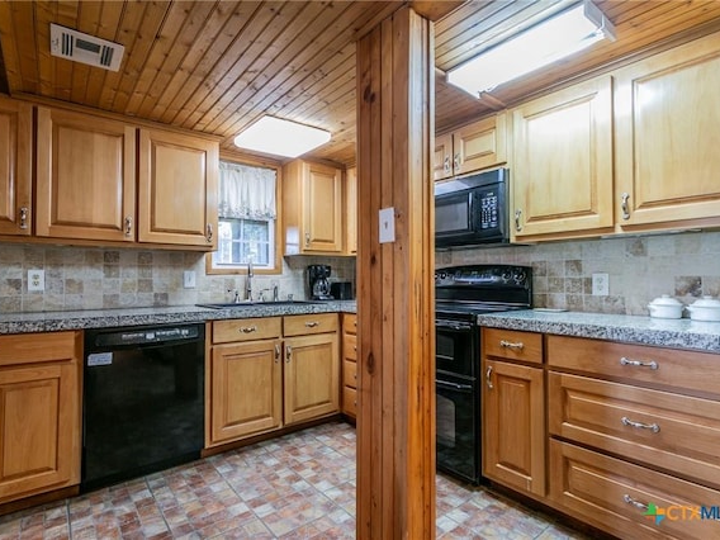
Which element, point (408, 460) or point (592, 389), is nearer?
point (408, 460)

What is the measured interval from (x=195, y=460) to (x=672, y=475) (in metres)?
2.42

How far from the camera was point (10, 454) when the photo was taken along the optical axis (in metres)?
1.85

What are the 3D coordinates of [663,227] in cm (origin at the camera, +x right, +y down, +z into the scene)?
(138, -19, 187)

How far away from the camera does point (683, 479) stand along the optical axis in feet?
5.01

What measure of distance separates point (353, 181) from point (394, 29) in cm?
221

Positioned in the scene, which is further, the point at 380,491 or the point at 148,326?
the point at 148,326

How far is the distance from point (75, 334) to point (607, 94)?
117 inches

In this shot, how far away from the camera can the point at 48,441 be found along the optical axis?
1.94 m

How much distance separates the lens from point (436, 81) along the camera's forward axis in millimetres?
2118

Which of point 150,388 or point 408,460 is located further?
point 150,388

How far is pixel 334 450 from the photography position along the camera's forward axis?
2.63 meters

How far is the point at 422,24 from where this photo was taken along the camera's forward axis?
1.45m

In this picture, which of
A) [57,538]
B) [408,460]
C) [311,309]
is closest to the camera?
[408,460]

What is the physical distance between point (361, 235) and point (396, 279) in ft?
0.87

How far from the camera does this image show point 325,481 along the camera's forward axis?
7.32 feet

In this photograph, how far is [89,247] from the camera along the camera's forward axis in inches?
100

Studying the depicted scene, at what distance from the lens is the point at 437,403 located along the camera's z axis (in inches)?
92.4

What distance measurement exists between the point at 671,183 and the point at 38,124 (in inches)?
128

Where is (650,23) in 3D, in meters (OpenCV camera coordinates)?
(1.21, -1.03, 1.71)

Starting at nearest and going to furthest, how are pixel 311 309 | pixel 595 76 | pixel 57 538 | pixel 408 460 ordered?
pixel 408 460 < pixel 57 538 < pixel 595 76 < pixel 311 309

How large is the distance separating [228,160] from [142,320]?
157 cm

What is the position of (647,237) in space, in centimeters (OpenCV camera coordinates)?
(152, -17, 217)
